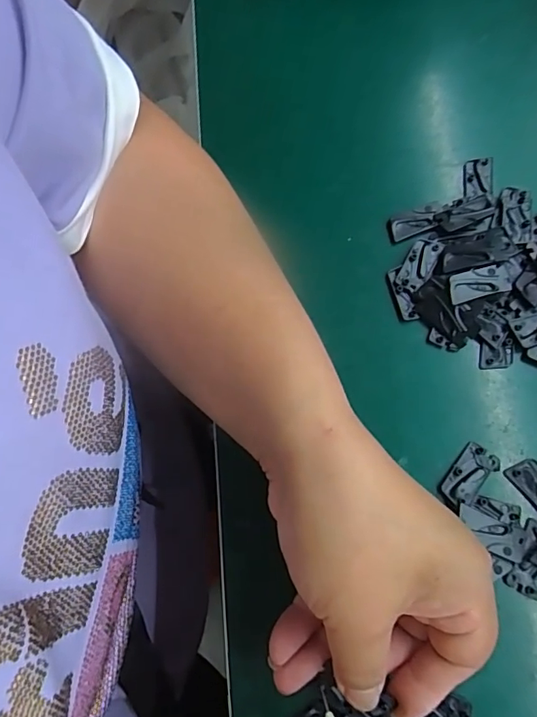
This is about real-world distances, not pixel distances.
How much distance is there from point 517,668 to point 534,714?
0.019 metres

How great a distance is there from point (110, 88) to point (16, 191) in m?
0.088

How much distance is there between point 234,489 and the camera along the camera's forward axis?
254 millimetres

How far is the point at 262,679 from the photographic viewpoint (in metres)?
0.231

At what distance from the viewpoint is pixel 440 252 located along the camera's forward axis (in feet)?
0.924

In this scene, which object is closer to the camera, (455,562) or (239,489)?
(455,562)

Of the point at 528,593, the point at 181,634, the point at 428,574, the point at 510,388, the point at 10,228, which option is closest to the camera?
the point at 10,228

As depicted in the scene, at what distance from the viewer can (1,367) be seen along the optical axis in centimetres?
15.4

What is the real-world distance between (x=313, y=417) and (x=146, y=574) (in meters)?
0.177

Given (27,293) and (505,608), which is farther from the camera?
(505,608)

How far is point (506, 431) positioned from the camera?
0.257m

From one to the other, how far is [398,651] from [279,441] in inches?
4.32

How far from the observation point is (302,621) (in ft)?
0.710

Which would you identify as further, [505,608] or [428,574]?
[505,608]

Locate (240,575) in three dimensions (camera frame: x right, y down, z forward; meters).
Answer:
(-0.014, 0.109, 0.245)

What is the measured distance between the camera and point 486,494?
247 millimetres

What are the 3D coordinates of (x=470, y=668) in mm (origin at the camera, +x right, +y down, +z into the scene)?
(81, 125, 196)

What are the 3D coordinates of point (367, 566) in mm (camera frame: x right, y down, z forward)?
(35, 73, 170)

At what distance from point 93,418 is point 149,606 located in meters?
0.167

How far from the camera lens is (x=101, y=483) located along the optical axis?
0.644 ft

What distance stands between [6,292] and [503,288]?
9.51 inches

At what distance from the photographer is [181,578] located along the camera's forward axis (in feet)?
1.102

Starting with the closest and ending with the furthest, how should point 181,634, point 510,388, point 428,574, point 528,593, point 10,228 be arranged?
point 10,228 → point 428,574 → point 528,593 → point 510,388 → point 181,634
